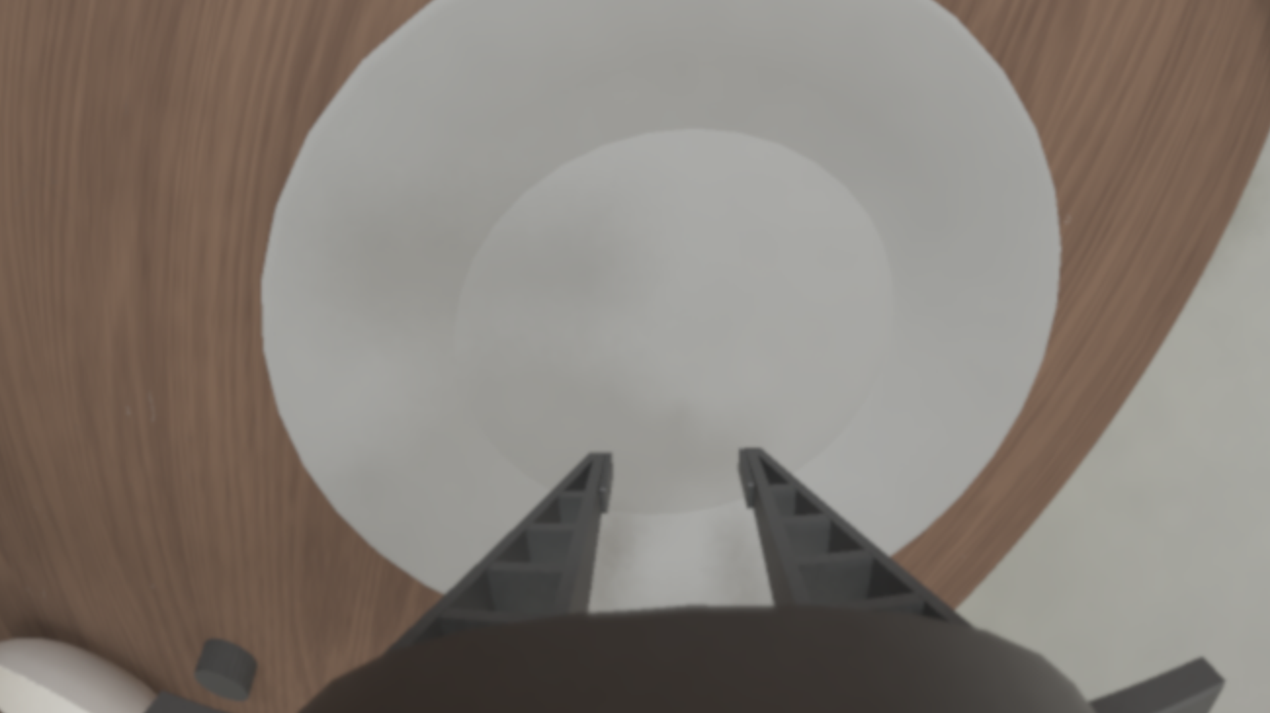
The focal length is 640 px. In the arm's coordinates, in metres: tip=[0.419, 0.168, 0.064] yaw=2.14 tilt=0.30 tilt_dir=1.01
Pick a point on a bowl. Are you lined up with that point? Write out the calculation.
Bowl: at (77, 684)
Where the gripper would land: (650, 353)
Offset right in the picture ≈ -0.311 m
Offset up in the picture ≈ -0.160 m
Picture right, in the arm's axes = (cos(yaw), sin(yaw)) = (cos(2.14), sin(2.14)) = (-0.539, 0.842)
Picture up, in the arm's axes = (-sin(yaw), cos(yaw)) = (-0.842, -0.539)
Move = offset right × picture right + offset up × picture up = -0.311 × (-0.539, 0.842) + (-0.160) × (-0.842, -0.539) = (0.302, -0.176) m
New position = tip + move = (0.419, 0.168) + (0.302, -0.176) = (0.721, -0.008) m
Distance to move = √(0.302² + (-0.176)²) = 0.350 m
Lined up (within 0.02 m)? 0.350 ≥ 0.02, so no
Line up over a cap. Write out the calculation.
Cap: at (225, 669)
Where the gripper would land: (650, 353)
Offset right in the picture ≈ -0.209 m
Offset up in the picture ≈ -0.152 m
Picture right, in the arm's axes = (cos(yaw), sin(yaw)) = (cos(2.14), sin(2.14)) = (-0.539, 0.842)
Picture up, in the arm's axes = (-sin(yaw), cos(yaw)) = (-0.842, -0.539)
Move = offset right × picture right + offset up × picture up = -0.209 × (-0.539, 0.842) + (-0.152) × (-0.842, -0.539) = (0.241, -0.094) m
New position = tip + move = (0.419, 0.168) + (0.241, -0.094) = (0.660, 0.074) m
Distance to move = √(0.241² + (-0.094)²) = 0.259 m
Already lined up (within 0.02 m)? 0.259 ≥ 0.02, so no
